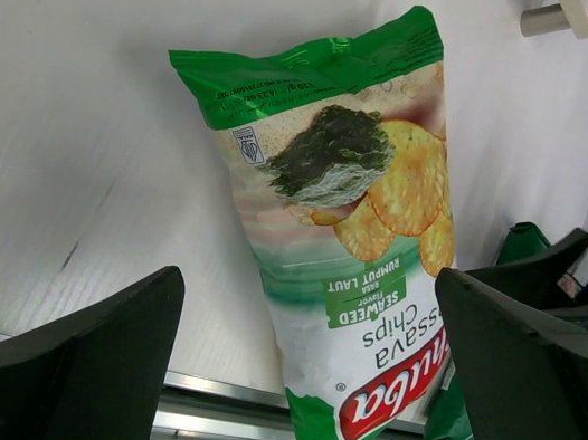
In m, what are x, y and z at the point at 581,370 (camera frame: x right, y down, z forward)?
(0.047, 0.025, 0.068)

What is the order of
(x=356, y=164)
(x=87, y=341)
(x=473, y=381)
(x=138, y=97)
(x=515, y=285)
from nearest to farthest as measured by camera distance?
(x=87, y=341), (x=473, y=381), (x=356, y=164), (x=138, y=97), (x=515, y=285)

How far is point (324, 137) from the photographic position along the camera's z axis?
19.4 centimetres

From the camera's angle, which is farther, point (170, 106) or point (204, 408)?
point (204, 408)

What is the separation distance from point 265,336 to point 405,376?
9.3cm

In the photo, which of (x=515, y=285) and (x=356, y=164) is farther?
(x=515, y=285)

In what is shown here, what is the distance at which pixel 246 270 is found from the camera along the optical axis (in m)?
0.273

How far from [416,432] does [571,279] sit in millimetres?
202

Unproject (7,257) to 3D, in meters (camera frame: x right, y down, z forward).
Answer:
(-0.128, 0.017, 0.200)

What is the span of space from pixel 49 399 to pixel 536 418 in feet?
0.297

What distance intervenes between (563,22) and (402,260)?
0.331 m

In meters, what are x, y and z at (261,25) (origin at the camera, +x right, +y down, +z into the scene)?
(-0.019, -0.114, 0.257)

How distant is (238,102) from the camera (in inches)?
7.17

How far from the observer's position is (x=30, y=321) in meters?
0.208

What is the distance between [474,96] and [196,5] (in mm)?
268

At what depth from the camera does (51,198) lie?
207mm

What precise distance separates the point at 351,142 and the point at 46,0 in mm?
148

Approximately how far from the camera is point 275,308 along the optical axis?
0.776 ft

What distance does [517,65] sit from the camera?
426mm

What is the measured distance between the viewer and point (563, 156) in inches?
20.35

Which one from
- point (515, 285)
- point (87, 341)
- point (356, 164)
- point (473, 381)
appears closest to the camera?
point (87, 341)

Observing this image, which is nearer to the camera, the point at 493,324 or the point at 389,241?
the point at 493,324

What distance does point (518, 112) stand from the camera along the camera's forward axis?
0.440 metres
